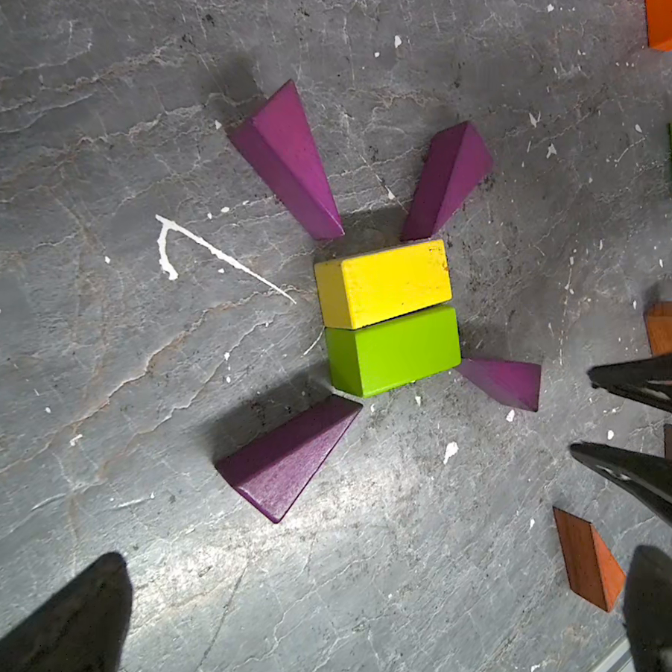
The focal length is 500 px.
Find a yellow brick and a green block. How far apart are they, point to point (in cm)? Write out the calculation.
Yellow brick: pixel (377, 286), depth ≈ 22.6 cm
Green block: pixel (387, 354), depth ≈ 22.9 cm
Offset in the image plane ≈ 2.9 cm
Depth offset = 22.9 - 22.6 = 0.3 cm
Distance = √(offset in the image plane² + depth offset²) = √(2.9² + 0.3²) = 2.9 cm
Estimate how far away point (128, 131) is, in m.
0.197
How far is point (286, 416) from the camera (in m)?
0.234
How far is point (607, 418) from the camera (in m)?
0.371
